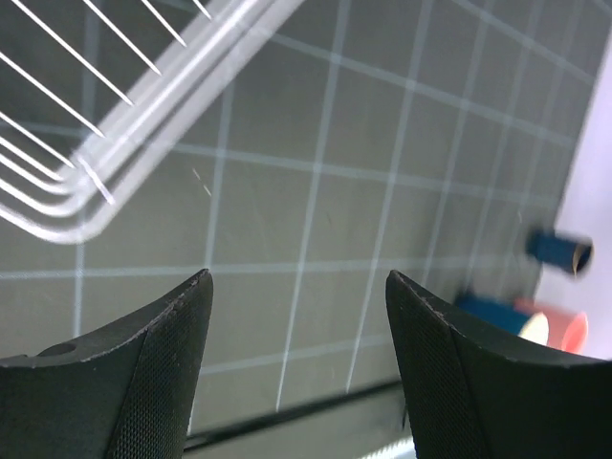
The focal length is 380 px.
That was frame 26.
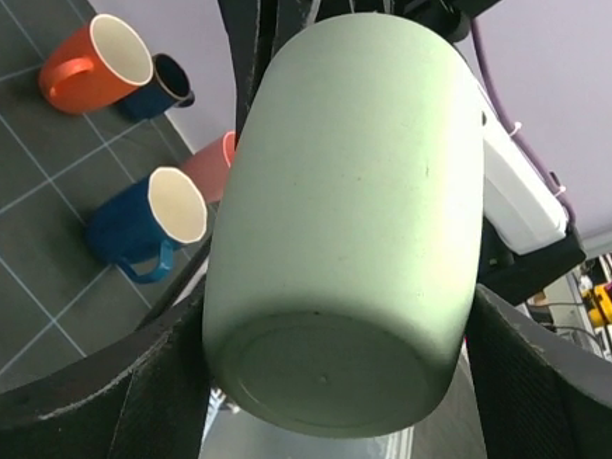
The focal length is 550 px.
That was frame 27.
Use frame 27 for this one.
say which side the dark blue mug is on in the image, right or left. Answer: Left.
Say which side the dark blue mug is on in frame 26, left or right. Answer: Right.
